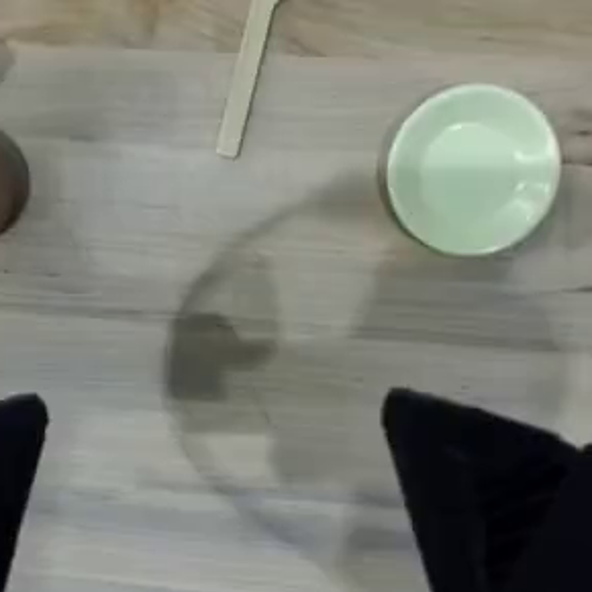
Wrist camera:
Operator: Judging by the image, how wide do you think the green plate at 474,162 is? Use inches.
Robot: 3.1
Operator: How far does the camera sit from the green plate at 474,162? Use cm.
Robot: 35.7
